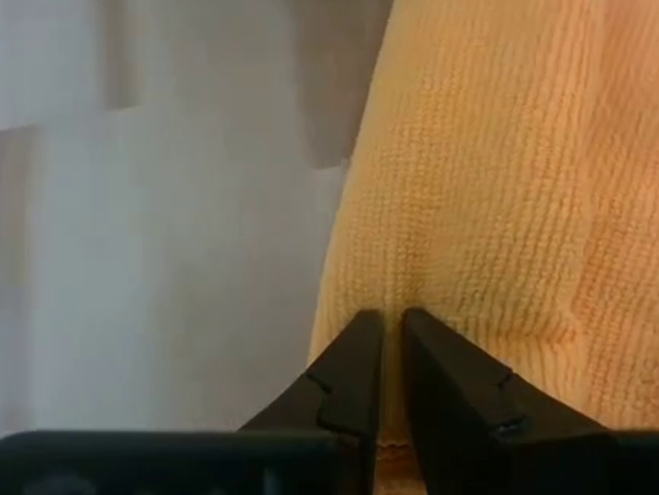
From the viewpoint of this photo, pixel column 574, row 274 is 9.7 cm away.
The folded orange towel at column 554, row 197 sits 9.6 cm from the camera.
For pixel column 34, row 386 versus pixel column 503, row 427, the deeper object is pixel column 34, row 386.
